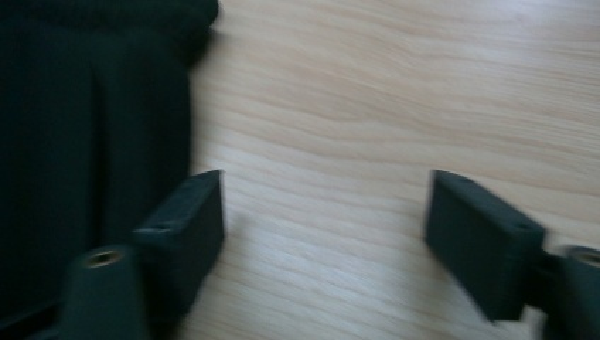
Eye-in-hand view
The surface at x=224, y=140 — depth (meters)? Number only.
0.133

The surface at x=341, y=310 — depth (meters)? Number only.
0.101

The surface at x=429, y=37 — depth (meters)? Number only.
0.159

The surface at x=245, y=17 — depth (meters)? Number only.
0.171

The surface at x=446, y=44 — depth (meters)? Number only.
0.156

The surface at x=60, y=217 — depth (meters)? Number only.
0.109

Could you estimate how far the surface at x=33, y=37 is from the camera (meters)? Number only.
0.163

